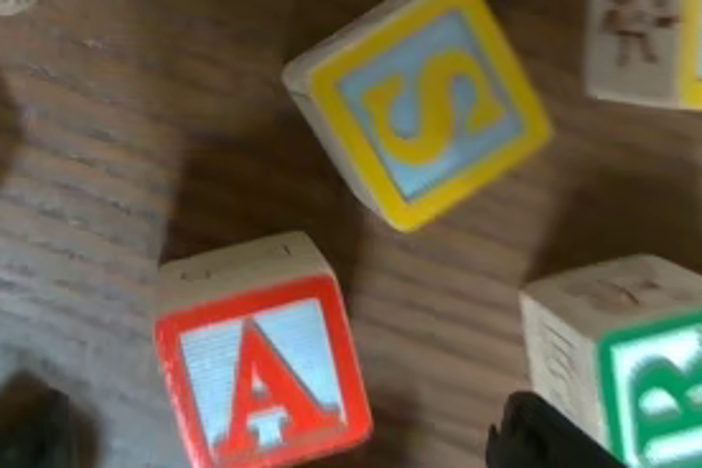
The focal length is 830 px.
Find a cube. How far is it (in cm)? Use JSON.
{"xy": [410, 87], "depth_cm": 12.6}
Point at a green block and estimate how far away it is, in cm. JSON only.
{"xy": [682, 362], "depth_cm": 13.7}
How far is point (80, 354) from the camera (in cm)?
15.5
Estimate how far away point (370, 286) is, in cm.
16.0
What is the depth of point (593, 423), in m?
0.141
